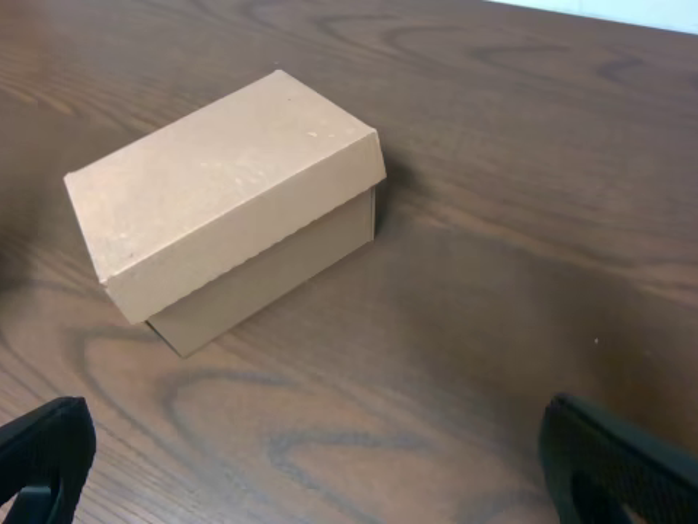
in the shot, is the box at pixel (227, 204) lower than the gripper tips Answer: No.
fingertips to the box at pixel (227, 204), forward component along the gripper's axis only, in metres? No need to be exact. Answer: 0.21
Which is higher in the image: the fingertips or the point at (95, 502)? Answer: The fingertips.
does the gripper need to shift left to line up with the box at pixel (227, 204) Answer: Yes.
